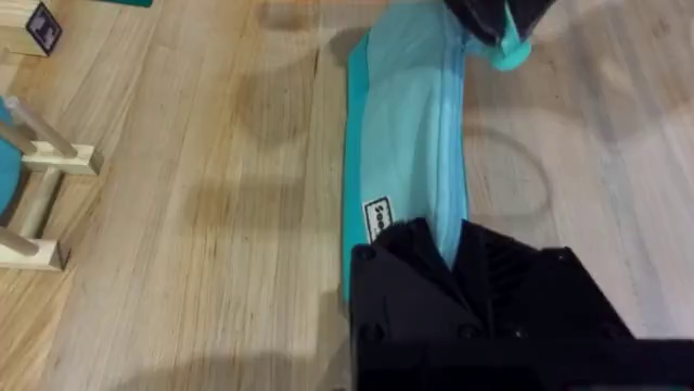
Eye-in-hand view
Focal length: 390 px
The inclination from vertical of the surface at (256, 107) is 90 deg.
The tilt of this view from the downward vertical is 26 deg.
